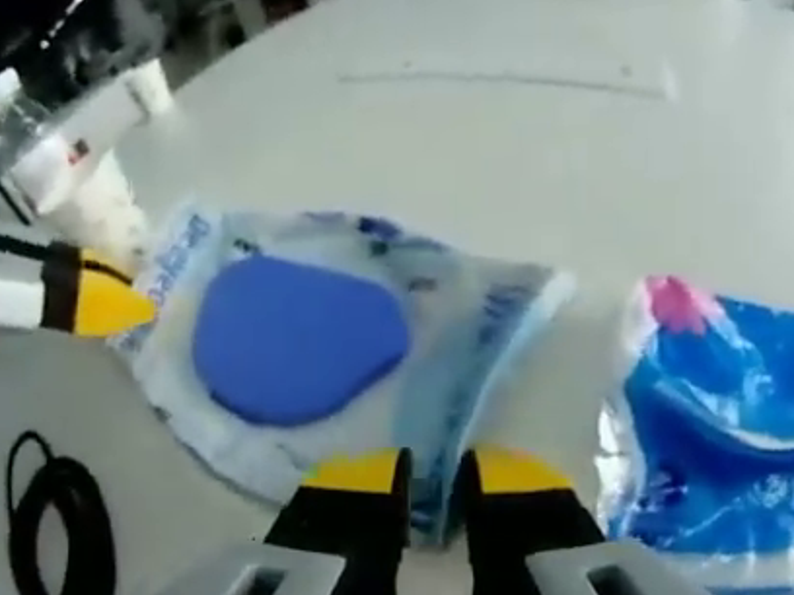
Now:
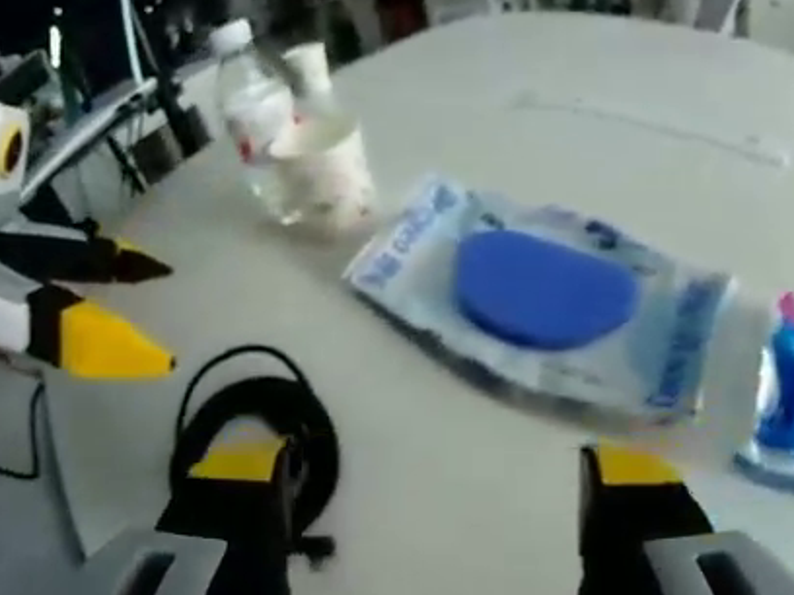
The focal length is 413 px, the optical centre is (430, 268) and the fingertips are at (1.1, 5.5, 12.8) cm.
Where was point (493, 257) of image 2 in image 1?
[236, 298]
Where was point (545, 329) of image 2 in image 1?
[278, 397]
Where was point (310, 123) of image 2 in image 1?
[84, 163]
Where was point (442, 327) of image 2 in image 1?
[175, 402]
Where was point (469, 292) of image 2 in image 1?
[202, 352]
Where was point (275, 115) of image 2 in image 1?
[47, 162]
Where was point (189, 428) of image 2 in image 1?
[16, 525]
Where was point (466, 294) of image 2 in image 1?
[199, 355]
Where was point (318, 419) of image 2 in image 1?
[97, 510]
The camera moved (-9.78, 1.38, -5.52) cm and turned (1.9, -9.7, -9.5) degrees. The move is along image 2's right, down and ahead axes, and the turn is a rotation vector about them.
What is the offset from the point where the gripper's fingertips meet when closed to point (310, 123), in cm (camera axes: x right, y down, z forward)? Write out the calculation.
Match in image 1: (84, 163)
Lens distortion: too large to triangulate
Depth by eye ≈ 29.8 cm
Right of the camera ≈ -9.3 cm
Down from the camera ≈ -11.3 cm
From the fingertips = (right, down, depth) - fingertips = (-9.3, -11.3, 29.8) - (1.1, 5.5, 12.8) = (-10.4, -16.8, 17.0) cm
Between the fingers? no
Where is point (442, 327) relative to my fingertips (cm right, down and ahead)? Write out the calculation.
Match in image 1: (175, 402)
Lens distortion: too large to triangulate
Depth by eye ≈ 21.5 cm
Right of the camera = (x - centre x) * depth / focal length = (442 - 430) * 21.5 / 413 = 0.6 cm
Down from the camera = (y - centre y) * depth / focal length = (327 - 268) * 21.5 / 413 = 3.1 cm
From the fingertips = (right, down, depth) - fingertips = (0.6, 3.1, 21.5) - (1.1, 5.5, 12.8) = (-0.5, -2.4, 8.7) cm
Between the fingers? no
